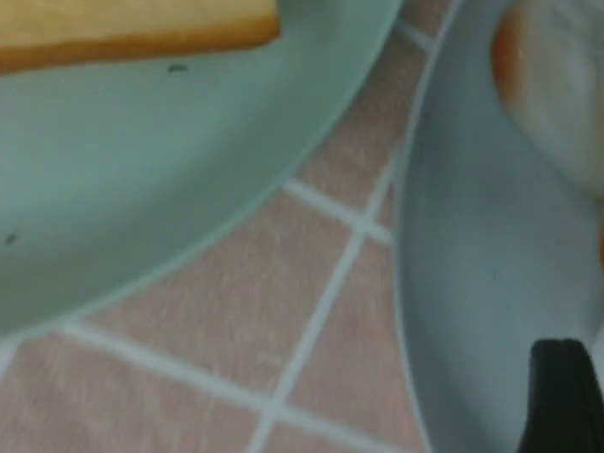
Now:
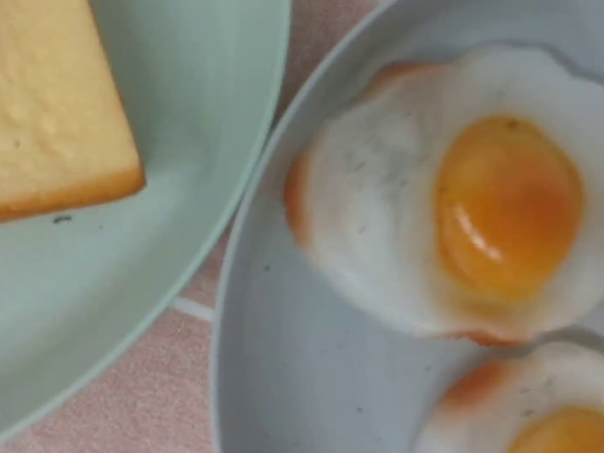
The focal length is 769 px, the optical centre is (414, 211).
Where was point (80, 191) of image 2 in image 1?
[212, 35]
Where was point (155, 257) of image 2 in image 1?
[264, 122]
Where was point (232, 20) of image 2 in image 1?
out of view
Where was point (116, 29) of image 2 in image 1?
out of view
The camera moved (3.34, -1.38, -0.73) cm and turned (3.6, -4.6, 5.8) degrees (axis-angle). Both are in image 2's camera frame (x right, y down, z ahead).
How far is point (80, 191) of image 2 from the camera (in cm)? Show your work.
In image 1: (212, 35)
Lens distortion: small
Without the rotation = (212, 35) rotated by (-3.6, 4.6, -5.8) degrees = (265, 105)
Shift in x = 265 - 80 = 185 px
Pixels from centre = 265 - 414 = -149 px
Depth = (focal length * move right - pixels from centre * move ahead) / shift = (769 * 3.34 - (-149) * (-0.73)) / 185 = (2568.46 - 108.77) / 185 = 2459.69 / 185 = 13.3 cm
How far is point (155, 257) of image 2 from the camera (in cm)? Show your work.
In image 1: (264, 122)
Lens distortion: small
Without the rotation = (264, 122) rotated by (-3.6, 4.6, -5.8) degrees = (322, 184)
Shift in x = 322 - 155 = 167 px
Pixels from centre = 322 - 414 = -92 px
Depth = (focal length * move right - pixels from centre * move ahead) / shift = (769 * 3.34 - (-92) * (-0.73)) / 167 = (2568.46 - 67.16) / 167 = 2501.3 / 167 = 15.0 cm
